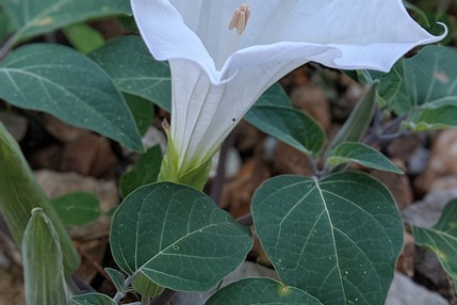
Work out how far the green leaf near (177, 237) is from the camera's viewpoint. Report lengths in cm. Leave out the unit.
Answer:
46.5
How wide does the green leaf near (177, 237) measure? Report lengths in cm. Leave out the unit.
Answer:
3.9
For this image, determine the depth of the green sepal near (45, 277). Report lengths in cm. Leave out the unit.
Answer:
45.2
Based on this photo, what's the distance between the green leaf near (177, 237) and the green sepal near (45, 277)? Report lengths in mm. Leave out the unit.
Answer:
51
